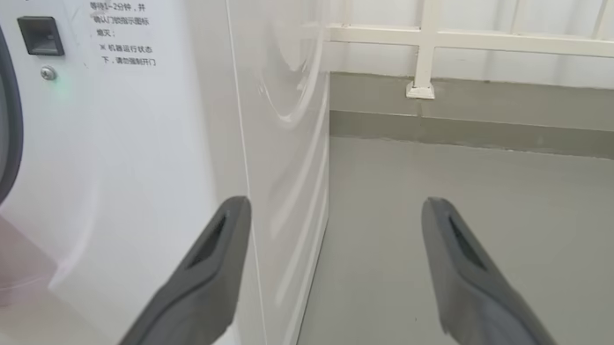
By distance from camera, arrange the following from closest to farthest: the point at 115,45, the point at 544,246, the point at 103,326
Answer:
the point at 115,45 → the point at 103,326 → the point at 544,246

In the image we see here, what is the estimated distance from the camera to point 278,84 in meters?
0.391

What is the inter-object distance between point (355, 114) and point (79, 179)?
0.901 m

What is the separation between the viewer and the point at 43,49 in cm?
25.8

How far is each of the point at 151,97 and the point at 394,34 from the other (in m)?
1.041

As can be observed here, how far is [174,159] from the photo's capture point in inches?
10.16

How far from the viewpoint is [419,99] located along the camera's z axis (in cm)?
119.0

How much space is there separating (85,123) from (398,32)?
1026mm

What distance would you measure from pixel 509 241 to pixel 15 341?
0.762m

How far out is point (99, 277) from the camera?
0.331 meters

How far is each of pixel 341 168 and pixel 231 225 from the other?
947 mm

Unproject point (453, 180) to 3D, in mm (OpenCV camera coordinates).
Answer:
(335, 20, 980)

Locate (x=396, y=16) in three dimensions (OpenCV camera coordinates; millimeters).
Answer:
(245, -428, 1175)

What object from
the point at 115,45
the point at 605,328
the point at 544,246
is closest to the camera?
the point at 115,45

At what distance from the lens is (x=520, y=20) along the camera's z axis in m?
1.105

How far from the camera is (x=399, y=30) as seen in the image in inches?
45.70

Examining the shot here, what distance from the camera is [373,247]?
0.790m

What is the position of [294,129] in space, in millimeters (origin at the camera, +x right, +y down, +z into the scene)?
(-14, -47, 480)

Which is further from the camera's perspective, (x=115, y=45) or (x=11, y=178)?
(x=11, y=178)

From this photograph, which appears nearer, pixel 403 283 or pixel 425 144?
pixel 403 283

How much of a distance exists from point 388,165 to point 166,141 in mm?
840

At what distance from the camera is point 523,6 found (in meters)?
1.083
